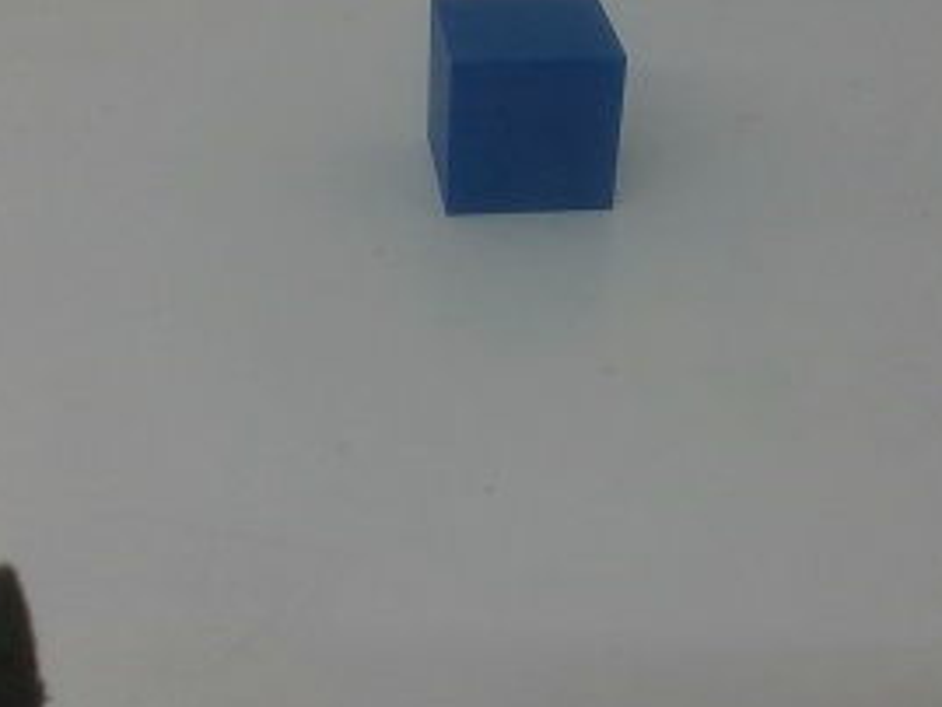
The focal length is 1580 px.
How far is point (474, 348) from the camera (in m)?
0.420
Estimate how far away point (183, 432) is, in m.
0.388
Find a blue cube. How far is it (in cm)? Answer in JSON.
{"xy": [527, 50], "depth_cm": 44.7}
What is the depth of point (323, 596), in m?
0.341
